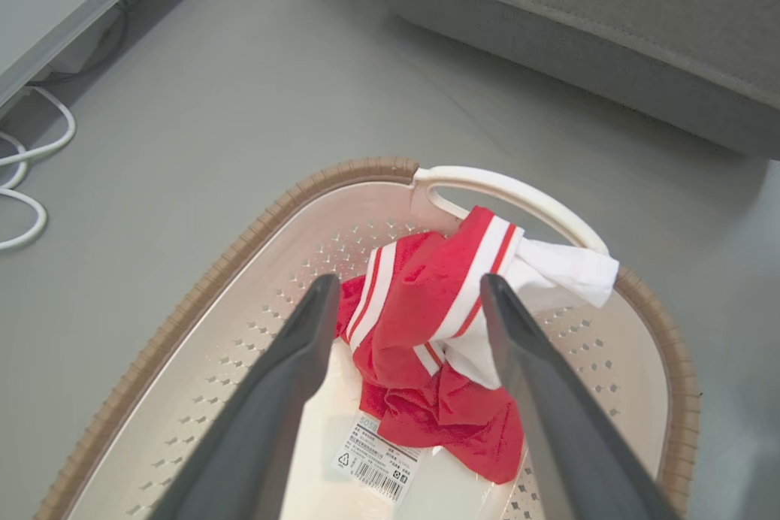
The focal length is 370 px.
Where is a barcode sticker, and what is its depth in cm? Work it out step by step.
Position in the image: (376, 461)
Opposite edges: (346, 439), (413, 478)
Size in the image = √((413 − 346)² + (478 − 439)²) = 78 px
Real size ≈ 6.0 cm
Distance from the camera = focal length × real size / size in the image = 370 × 6.0 / 78 = 28.5 cm
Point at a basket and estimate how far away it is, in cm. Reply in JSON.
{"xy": [369, 201], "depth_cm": 22.0}
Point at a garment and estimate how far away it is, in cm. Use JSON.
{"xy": [412, 325], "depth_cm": 18.2}
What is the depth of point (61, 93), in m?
0.429
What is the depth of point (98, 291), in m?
0.342
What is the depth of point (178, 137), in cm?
40.5
